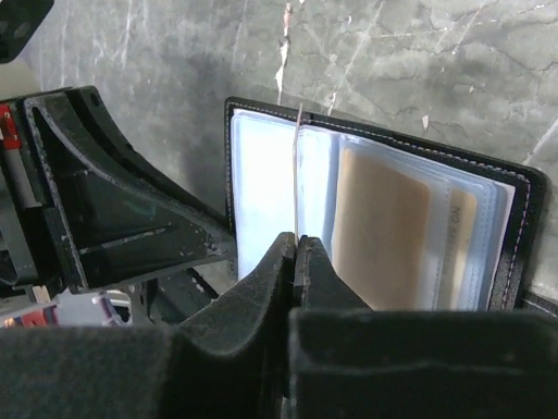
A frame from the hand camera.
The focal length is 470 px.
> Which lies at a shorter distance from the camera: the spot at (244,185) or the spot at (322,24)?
The closer one is the spot at (322,24).
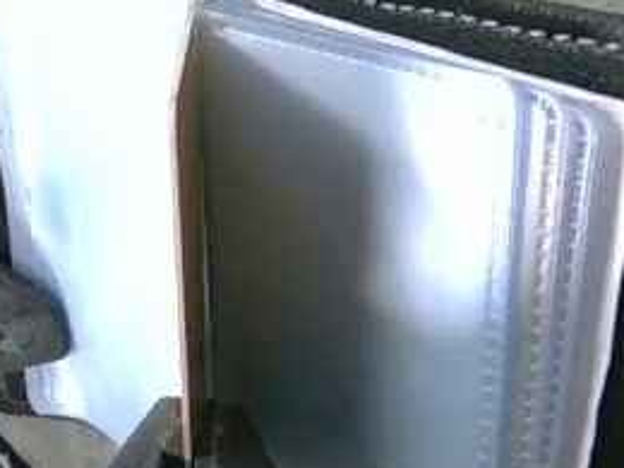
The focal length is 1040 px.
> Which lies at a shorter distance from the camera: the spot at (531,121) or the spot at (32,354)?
The closer one is the spot at (531,121).
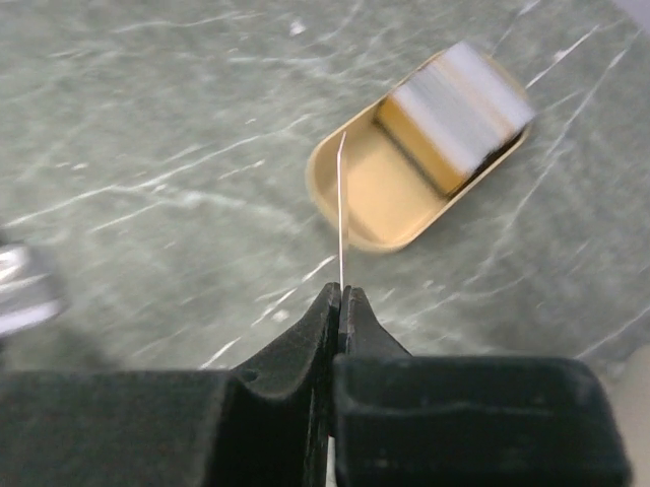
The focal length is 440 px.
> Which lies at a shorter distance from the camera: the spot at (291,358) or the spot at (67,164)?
The closer one is the spot at (291,358).
